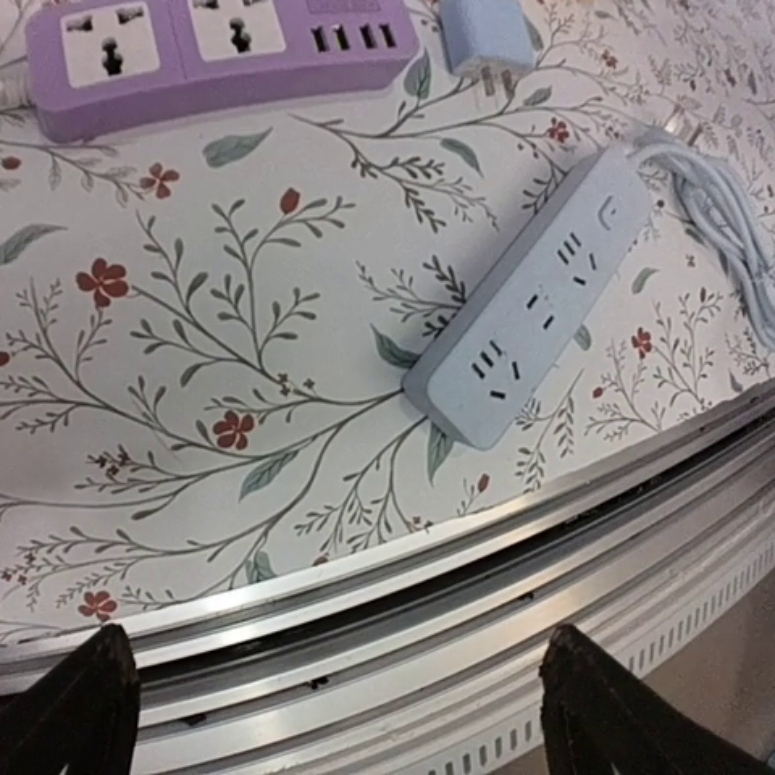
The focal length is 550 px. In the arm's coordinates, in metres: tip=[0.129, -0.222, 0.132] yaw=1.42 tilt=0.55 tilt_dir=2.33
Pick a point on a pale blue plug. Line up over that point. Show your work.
Pale blue plug: pixel (483, 31)
Going straight down, the gripper lands at: (226, 506)
Offset right in the image ≈ 0.112 m
Offset up in the image ≈ 0.217 m
Image right, in the arm's axes = (cos(yaw), sin(yaw)) = (cos(1.42), sin(1.42)) = (0.150, 0.989)
Image up, in the arm's axes = (-sin(yaw), cos(yaw)) = (-0.989, 0.150)
Move = offset right × image right + offset up × image up = 0.112 × (0.150, 0.989) + 0.217 × (-0.989, 0.150) = (-0.198, 0.143) m
Goal = tip + move = (0.129, -0.222) + (-0.198, 0.143) = (-0.069, -0.079) m
Length of the move = √((-0.198)² + 0.143²) = 0.244 m
Lined up before the move (within 0.02 m)? 0.244 ≥ 0.02, so no
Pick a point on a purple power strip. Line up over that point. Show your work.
Purple power strip: pixel (121, 63)
Going straight down, the gripper lands at: (226, 506)
Offset right in the image ≈ -0.047 m
Offset up in the image ≈ 0.166 m
Image right, in the arm's axes = (cos(yaw), sin(yaw)) = (cos(1.42), sin(1.42)) = (0.150, 0.989)
Image up, in the arm's axes = (-sin(yaw), cos(yaw)) = (-0.989, 0.150)
Move = offset right × image right + offset up × image up = -0.047 × (0.150, 0.989) + 0.166 × (-0.989, 0.150) = (-0.171, -0.022) m
Goal = tip + move = (0.129, -0.222) + (-0.171, -0.022) = (-0.042, -0.244) m
Length of the move = √((-0.171)² + (-0.022)²) = 0.172 m
Lined up before the move (within 0.02 m)? 0.172 ≥ 0.02, so no
